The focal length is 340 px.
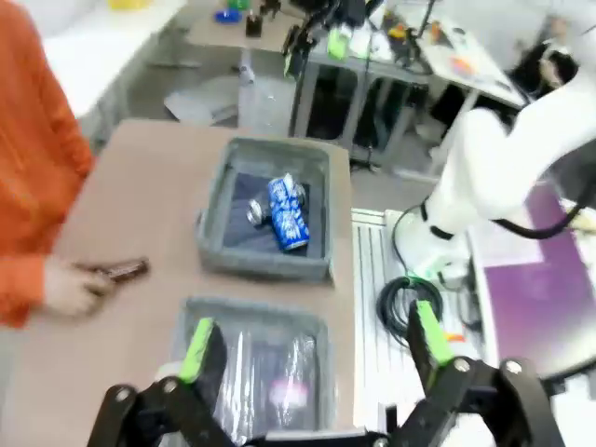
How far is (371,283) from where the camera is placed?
30.97 inches

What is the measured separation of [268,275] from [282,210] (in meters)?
0.118

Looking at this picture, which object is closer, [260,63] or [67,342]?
[67,342]

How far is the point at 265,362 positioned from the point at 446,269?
0.522 meters

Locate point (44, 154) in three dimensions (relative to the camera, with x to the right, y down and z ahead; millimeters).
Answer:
(-501, -147, 522)

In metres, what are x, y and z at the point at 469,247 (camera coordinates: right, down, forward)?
(0.464, 0.050, 0.838)

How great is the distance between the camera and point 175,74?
242.1 cm

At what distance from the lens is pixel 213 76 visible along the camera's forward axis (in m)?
2.460

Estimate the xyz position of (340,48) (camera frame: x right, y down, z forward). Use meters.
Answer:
(0.203, -0.875, 1.481)

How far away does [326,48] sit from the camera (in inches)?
60.23

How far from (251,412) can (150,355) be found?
0.604 feet

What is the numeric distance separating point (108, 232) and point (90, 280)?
148 millimetres

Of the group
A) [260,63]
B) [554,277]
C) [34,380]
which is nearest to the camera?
[34,380]

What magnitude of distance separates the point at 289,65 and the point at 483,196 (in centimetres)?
38.2

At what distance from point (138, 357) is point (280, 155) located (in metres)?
0.489

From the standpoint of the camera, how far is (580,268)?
2.299 ft

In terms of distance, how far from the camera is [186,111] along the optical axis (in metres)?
2.043

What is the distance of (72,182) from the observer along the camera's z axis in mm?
631

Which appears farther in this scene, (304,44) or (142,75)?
(142,75)

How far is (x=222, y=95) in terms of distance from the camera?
2.205m

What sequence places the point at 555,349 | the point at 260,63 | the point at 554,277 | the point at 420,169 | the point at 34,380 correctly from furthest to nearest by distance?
the point at 420,169
the point at 260,63
the point at 554,277
the point at 555,349
the point at 34,380

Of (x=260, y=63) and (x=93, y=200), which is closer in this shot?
(x=93, y=200)

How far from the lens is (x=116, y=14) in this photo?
134.9cm
